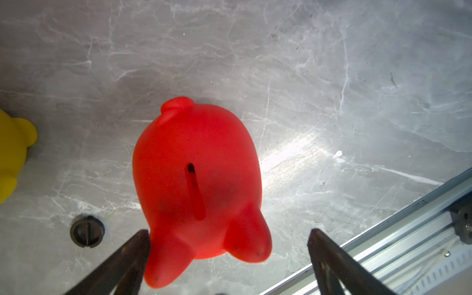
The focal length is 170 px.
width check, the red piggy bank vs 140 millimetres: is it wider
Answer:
Nope.
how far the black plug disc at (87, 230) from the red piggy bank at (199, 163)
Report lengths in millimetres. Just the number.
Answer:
193
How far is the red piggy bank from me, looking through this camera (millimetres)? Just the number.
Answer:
102
